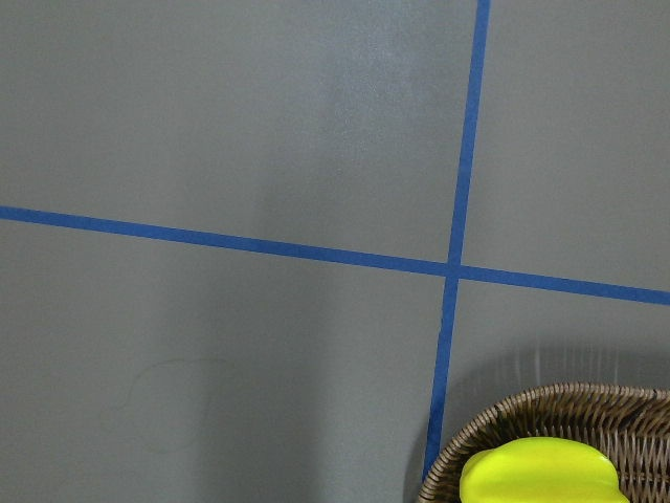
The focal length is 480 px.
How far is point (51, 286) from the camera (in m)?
0.374
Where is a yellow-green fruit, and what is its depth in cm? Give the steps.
Location: (536, 475)
Opposite edges: (463, 469), (615, 469)
Apparent size = 615 - 463 = 152 px
Physical size ≈ 9.7 cm
Distance = focal length × physical size / apparent size = 480 × 9.7 / 152 = 30.6 cm
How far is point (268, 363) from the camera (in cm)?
36.6
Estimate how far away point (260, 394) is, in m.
0.364
